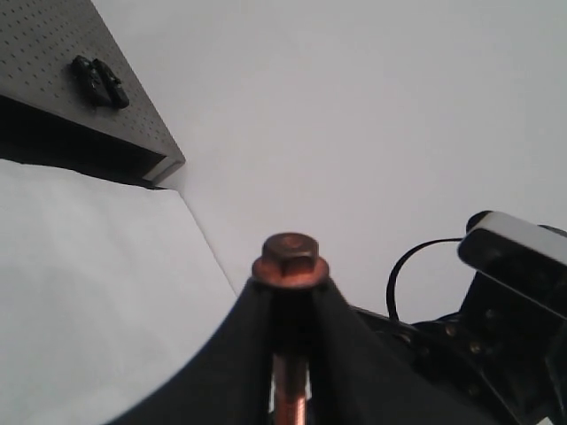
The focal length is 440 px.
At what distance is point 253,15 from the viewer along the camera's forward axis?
85.3 cm

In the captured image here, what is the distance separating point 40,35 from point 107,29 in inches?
12.43

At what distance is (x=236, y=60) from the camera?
858mm

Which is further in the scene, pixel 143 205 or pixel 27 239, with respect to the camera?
pixel 143 205

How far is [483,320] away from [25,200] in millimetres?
499

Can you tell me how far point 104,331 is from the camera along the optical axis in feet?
1.611

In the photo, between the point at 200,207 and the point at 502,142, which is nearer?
the point at 502,142

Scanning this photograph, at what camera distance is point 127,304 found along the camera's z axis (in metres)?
0.551

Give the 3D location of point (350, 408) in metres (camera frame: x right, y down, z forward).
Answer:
(0.009, 0.030, 0.062)

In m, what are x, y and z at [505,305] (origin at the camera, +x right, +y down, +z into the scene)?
(0.100, 0.051, 0.199)

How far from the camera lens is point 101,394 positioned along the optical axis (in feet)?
1.433

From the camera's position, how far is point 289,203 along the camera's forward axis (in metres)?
0.803

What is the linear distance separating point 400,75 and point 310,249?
0.710 m

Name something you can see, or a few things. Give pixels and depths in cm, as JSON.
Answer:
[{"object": "copper bolt", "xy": [290, 255], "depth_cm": 10.4}]

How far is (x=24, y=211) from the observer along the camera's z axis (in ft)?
1.635

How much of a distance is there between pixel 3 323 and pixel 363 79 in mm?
631

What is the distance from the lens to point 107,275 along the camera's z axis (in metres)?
0.552

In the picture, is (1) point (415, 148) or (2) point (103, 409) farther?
(1) point (415, 148)
